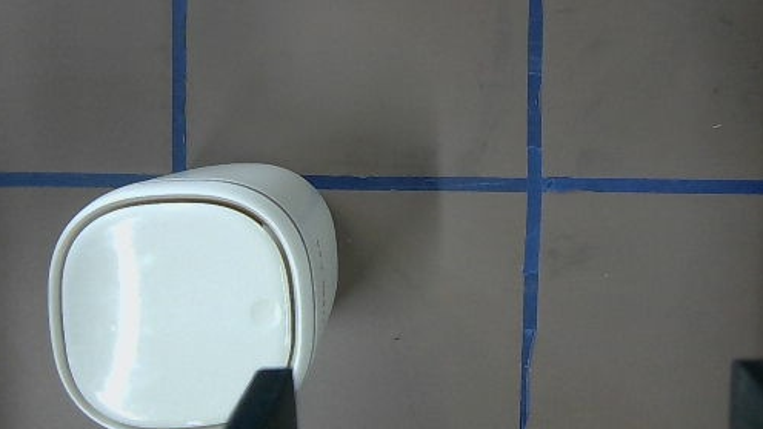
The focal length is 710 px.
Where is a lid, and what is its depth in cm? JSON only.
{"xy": [173, 291], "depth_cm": 35.6}
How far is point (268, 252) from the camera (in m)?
0.355
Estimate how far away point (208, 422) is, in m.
0.364
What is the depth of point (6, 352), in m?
0.496
